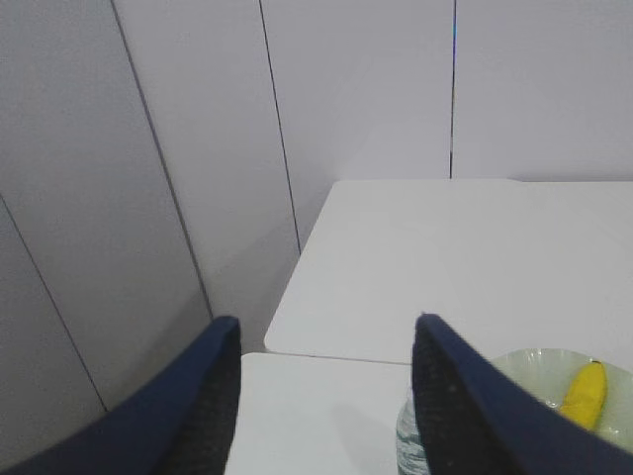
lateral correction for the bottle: right
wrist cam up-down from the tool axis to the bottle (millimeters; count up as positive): -277
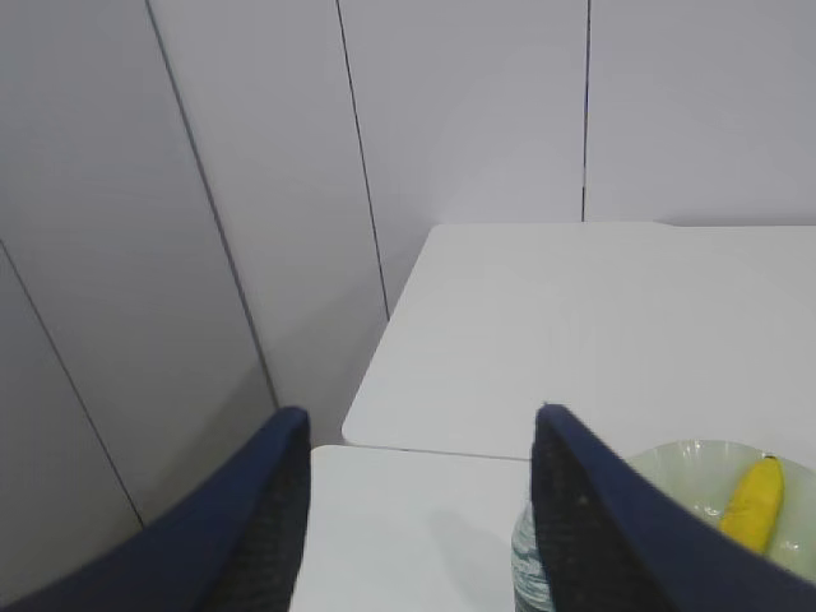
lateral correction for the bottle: right
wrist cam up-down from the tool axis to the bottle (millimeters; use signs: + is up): -283
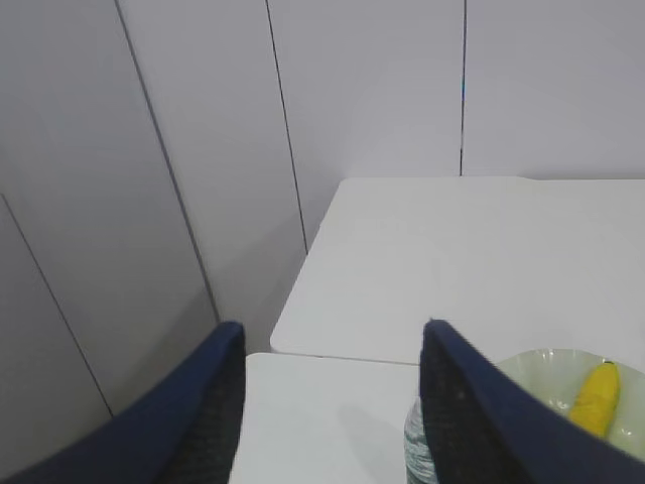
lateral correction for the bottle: right
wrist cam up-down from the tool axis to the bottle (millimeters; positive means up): -283
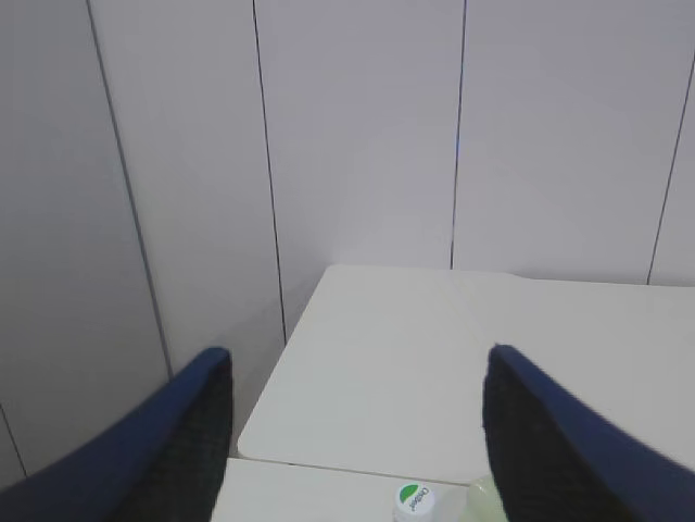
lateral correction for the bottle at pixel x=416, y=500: right
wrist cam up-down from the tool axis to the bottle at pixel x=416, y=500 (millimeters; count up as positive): -263
